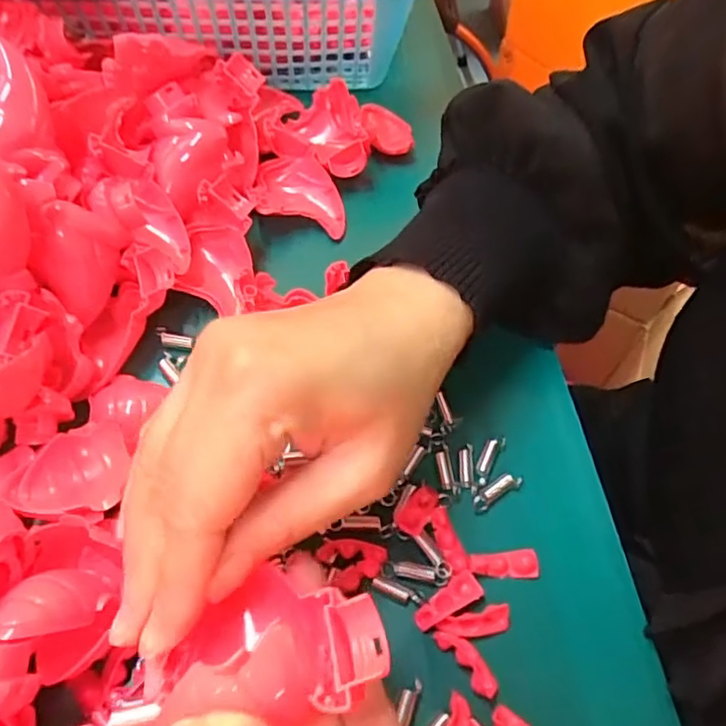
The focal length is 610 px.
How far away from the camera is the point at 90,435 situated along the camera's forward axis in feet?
0.855

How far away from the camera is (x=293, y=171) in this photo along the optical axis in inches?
14.57

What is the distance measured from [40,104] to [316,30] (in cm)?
16.9

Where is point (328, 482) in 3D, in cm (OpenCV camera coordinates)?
(-1.1, 3.7, 18.7)

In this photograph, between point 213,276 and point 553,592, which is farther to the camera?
point 213,276

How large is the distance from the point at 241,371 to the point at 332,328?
37 mm

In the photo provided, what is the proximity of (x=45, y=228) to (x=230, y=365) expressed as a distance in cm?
15.9

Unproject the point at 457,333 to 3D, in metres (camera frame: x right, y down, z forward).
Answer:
(0.035, -0.011, 0.225)

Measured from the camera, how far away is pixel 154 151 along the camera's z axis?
12.84 inches

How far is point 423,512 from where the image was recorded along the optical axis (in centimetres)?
26.0

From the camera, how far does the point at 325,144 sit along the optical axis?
0.389 m

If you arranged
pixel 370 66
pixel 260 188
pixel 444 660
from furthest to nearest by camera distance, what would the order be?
pixel 370 66 → pixel 260 188 → pixel 444 660

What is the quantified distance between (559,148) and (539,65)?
0.773m

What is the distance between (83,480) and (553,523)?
0.203m

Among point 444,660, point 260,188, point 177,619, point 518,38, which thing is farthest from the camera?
point 518,38

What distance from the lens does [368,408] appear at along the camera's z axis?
0.610 ft

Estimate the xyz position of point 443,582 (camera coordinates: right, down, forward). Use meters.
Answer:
(0.034, 0.092, 0.253)

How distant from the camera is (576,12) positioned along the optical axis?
0.888 meters

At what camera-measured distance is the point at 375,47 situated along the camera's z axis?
15.35 inches

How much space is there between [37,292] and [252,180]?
137mm

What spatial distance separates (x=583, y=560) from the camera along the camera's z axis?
260 mm

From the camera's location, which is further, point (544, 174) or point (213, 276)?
point (213, 276)

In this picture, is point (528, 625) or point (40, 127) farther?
point (40, 127)
